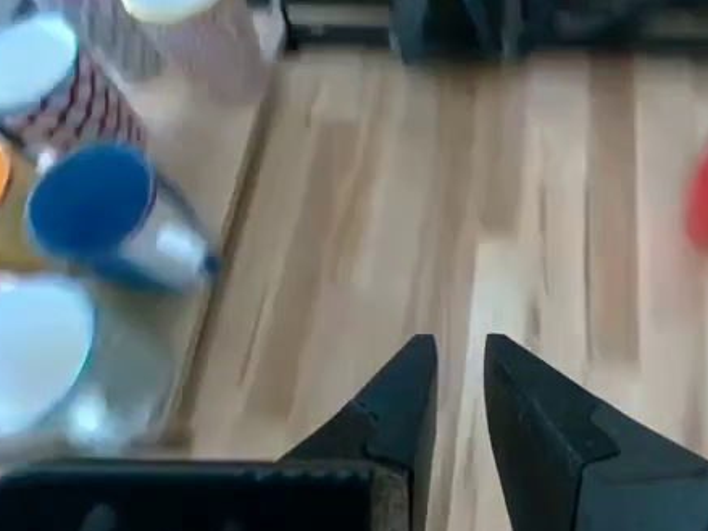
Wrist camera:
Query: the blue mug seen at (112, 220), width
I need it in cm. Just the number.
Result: 7.0
